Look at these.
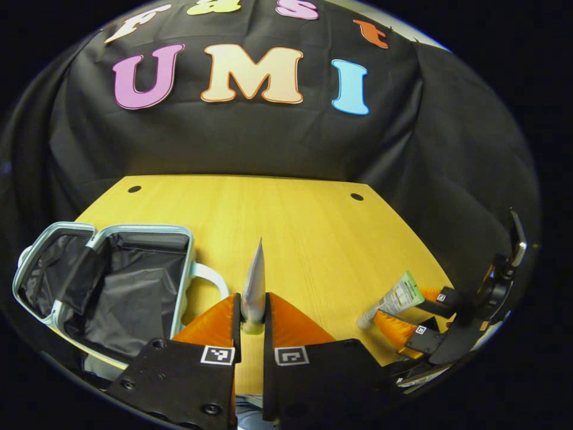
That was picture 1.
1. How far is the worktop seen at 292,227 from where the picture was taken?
0.490m
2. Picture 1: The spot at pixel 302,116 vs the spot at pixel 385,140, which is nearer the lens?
The spot at pixel 302,116
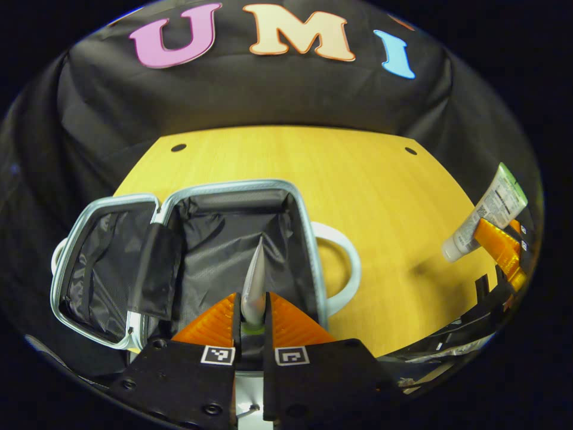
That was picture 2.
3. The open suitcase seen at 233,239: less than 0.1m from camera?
Nope
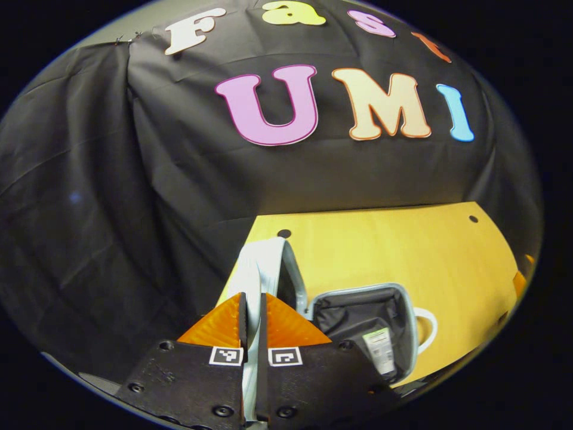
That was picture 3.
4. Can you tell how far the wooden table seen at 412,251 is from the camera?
0.514m
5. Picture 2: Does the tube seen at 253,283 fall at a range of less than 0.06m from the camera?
Nope
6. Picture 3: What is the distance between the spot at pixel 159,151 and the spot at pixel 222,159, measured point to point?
0.278m
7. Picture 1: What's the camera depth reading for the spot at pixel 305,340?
0.076m
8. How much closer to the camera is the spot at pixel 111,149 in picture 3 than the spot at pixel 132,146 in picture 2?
0.136m
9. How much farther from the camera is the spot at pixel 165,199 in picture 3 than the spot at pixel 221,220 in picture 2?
0.370m
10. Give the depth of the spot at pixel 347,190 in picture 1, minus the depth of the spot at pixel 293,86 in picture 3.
0.287m
